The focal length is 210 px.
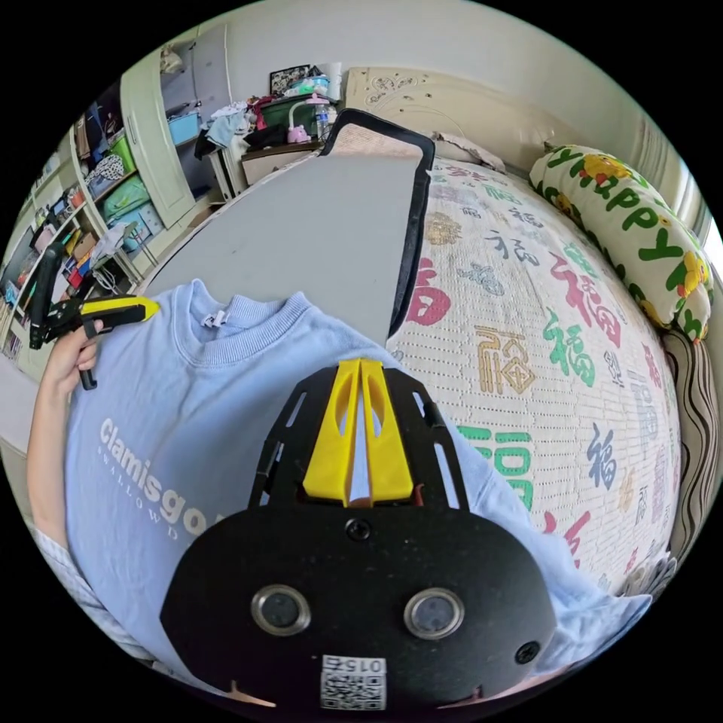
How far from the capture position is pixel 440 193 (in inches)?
17.76

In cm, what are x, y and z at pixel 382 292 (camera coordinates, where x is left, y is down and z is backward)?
(-2.4, -8.6, -24.4)

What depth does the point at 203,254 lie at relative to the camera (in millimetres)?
306

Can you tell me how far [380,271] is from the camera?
10.32 inches

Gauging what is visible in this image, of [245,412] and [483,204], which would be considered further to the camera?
[483,204]

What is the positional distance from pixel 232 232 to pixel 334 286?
306mm

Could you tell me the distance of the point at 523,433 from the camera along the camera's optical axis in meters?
0.17

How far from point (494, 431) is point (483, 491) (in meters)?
0.06

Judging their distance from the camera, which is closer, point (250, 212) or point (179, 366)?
point (179, 366)

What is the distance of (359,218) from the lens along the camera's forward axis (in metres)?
0.34

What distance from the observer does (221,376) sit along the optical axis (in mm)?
181

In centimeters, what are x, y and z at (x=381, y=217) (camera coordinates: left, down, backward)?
(-3.5, -27.5, -34.0)

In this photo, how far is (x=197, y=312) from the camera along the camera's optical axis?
0.729ft

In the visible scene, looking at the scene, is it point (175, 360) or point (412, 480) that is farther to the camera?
point (175, 360)

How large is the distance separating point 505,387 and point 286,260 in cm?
32.6

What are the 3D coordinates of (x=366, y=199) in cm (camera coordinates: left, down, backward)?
(-0.8, -36.0, -38.3)

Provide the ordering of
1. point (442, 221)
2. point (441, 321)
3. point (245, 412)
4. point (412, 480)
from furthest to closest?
point (442, 221) > point (441, 321) > point (245, 412) > point (412, 480)

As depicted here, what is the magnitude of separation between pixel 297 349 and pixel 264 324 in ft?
0.16

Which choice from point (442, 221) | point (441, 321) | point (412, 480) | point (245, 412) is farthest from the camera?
point (442, 221)

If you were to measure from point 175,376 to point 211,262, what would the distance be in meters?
0.22

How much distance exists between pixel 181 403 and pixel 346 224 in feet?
1.19

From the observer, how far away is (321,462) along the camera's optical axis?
0.07 meters

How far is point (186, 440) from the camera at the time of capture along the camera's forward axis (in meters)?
0.15
